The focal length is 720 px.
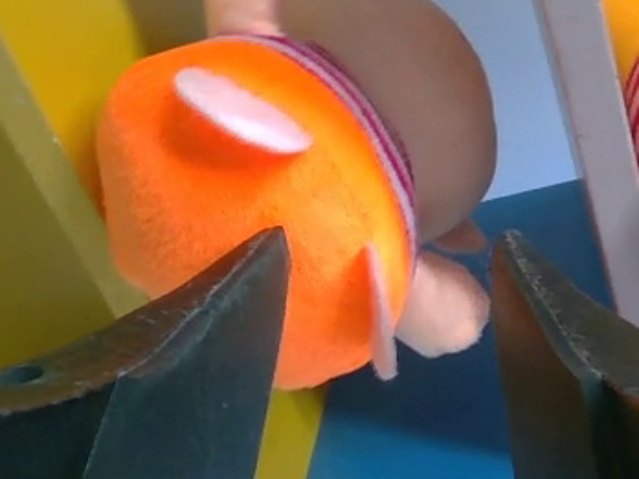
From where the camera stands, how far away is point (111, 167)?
166 millimetres

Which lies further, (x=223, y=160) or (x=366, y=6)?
(x=366, y=6)

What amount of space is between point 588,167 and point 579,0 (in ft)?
0.128

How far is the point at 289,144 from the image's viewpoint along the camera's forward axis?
152mm

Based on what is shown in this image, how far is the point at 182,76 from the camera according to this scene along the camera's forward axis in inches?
6.00

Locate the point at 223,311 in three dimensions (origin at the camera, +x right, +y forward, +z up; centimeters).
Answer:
(-1.3, 10.3, -1.0)

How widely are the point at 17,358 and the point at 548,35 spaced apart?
0.280 meters

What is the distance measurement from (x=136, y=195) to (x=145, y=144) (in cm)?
1.1

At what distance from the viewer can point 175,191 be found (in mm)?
156

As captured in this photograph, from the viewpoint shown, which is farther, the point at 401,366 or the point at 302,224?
the point at 401,366

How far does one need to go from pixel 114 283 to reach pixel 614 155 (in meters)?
0.134

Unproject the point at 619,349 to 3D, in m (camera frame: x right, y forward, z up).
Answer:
(0.035, 0.082, -0.013)

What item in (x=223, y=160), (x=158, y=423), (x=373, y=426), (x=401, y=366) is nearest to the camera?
(x=158, y=423)

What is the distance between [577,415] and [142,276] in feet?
0.403

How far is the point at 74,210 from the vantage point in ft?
0.637

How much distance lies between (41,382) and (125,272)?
105 millimetres

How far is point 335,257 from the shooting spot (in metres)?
0.162

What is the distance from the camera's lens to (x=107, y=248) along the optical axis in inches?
7.82

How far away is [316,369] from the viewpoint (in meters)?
0.176

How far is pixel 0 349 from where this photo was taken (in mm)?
332

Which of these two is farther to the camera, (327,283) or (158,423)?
(327,283)

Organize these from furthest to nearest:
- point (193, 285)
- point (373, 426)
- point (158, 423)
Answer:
point (373, 426) > point (193, 285) > point (158, 423)

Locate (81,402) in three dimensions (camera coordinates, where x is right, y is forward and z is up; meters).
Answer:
(-0.020, 0.067, -0.014)
